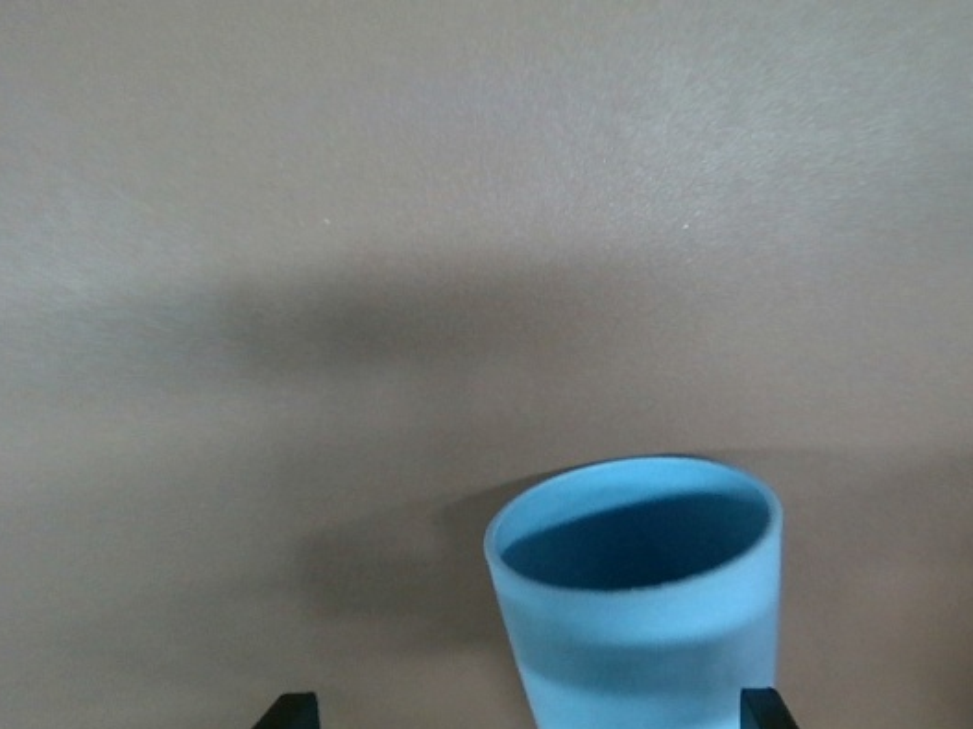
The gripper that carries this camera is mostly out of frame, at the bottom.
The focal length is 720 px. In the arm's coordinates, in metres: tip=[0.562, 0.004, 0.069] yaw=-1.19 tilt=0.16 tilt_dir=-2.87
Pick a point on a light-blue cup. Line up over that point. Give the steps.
Light-blue cup: pixel (634, 567)
Where the gripper would land: (536, 659)
Offset right in the image ~ 0.028 m
Offset up in the image ~ 0.003 m
Image right, in the arm's axes = (cos(yaw), sin(yaw)) = (cos(-1.19), sin(-1.19)) = (0.372, -0.928)
Image up, in the arm's axes = (-sin(yaw), cos(yaw)) = (0.928, 0.372)
Move = offset right * image right + offset up * image up = 0.028 * (0.372, -0.928) + 0.003 * (0.928, 0.372) = (0.013, -0.025) m
Goal = tip + move = (0.562, 0.004) + (0.013, -0.025) = (0.575, -0.021) m
Length of the move = sqrt(0.013**2 + (-0.025)**2) = 0.028 m
Lined up before moving (within 0.02 m)? 0.028 >= 0.02, so no
